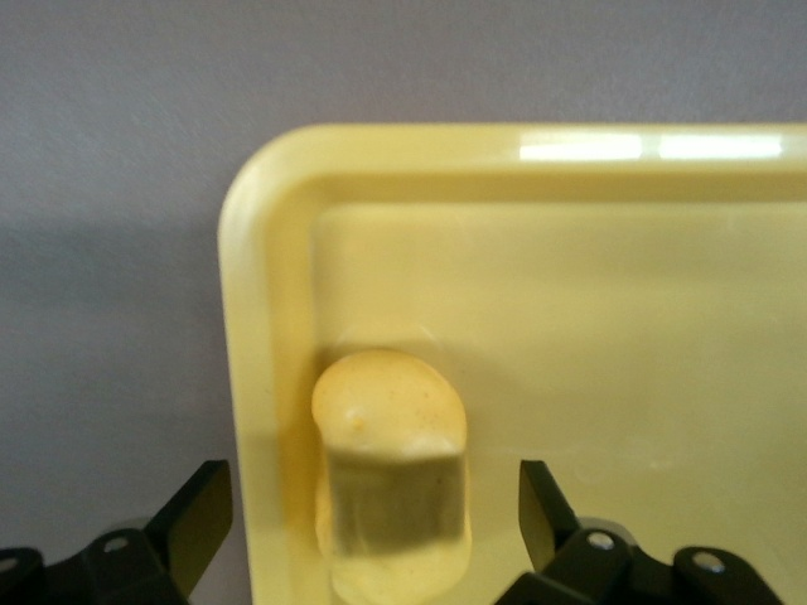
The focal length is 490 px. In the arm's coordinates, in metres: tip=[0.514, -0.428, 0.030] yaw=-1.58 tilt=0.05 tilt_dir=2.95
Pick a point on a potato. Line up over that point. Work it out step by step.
Potato: at (385, 416)
Where the gripper would land: (377, 489)
Error right in the image ≈ 0.004 m
Error up in the image ≈ 0.028 m
Image right, in the arm's axes = (cos(yaw), sin(yaw)) = (cos(-1.58), sin(-1.58)) = (-0.009, -1.000)
Image up, in the arm's axes = (-sin(yaw), cos(yaw)) = (1.000, -0.009)
Move = error right · image right + error up · image up = 0.004 · (-0.009, -1.000) + 0.028 · (1.000, -0.009) = (0.028, -0.004) m
Goal = tip + move = (0.514, -0.428) + (0.028, -0.004) = (0.542, -0.432) m
Distance to move = √(0.028² + (-0.004)²) = 0.028 m
Lined up before the move (within 0.02 m)? 0.028 ≥ 0.02, so no
